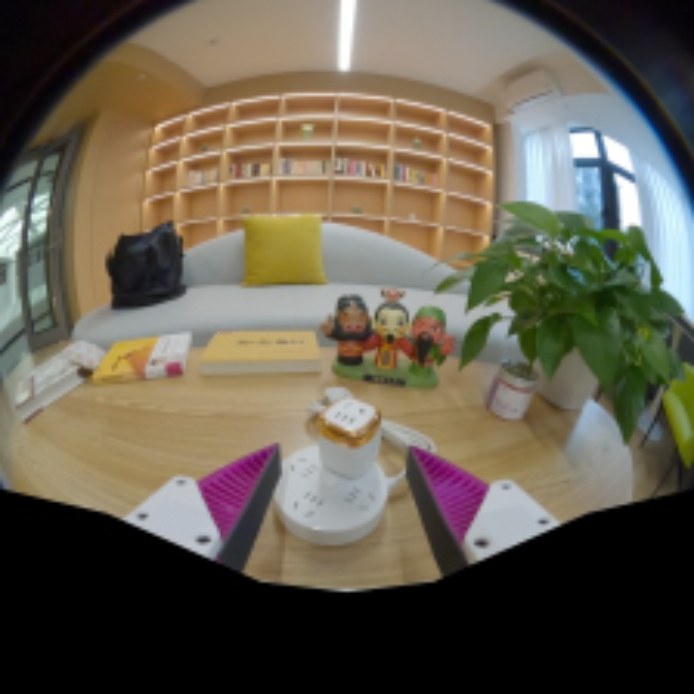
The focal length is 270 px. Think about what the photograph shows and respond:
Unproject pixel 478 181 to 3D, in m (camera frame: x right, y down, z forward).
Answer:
(1.507, -1.892, 2.408)

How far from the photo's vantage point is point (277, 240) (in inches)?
46.68

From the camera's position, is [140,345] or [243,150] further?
[243,150]

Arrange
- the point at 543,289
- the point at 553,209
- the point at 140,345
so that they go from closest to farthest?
1. the point at 543,289
2. the point at 140,345
3. the point at 553,209

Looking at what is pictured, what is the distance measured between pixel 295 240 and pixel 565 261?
116.8 centimetres

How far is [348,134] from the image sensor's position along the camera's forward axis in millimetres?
2152

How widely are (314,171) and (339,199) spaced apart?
399 mm

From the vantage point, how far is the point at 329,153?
7.384ft

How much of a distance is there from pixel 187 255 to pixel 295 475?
1401 millimetres

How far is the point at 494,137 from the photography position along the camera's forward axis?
2.064 meters

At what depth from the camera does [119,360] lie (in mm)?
368

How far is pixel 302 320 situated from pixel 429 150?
269.9cm

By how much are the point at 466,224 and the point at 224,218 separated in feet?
8.561

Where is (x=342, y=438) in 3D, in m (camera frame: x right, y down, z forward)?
(-0.004, 0.069, 0.195)

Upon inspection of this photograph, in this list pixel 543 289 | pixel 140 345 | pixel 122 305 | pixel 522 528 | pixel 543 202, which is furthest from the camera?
pixel 543 202

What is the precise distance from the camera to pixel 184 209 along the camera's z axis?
2247 millimetres

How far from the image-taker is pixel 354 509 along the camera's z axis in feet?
0.611

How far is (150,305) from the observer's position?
879 mm

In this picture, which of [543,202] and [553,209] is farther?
[543,202]

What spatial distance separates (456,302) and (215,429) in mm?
1023

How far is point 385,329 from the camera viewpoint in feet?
1.337

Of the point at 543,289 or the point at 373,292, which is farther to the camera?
the point at 373,292

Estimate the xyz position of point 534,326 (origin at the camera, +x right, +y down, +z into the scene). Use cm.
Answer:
(28.3, -2.9, 33.9)
